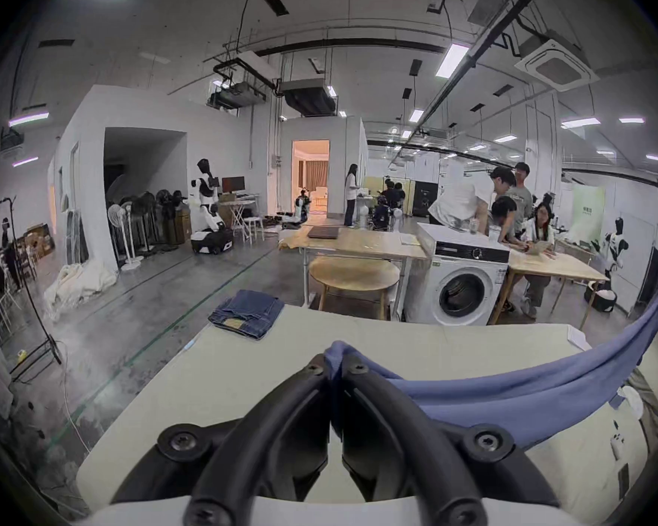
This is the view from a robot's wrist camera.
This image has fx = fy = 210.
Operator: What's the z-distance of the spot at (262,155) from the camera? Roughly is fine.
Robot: Roughly 5.1 m.
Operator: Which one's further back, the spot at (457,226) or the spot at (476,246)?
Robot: The spot at (457,226).
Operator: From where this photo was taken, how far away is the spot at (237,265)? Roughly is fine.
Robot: Roughly 2.8 m.
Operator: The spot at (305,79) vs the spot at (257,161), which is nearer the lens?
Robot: The spot at (305,79).
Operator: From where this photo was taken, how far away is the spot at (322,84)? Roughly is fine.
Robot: Roughly 3.6 m.
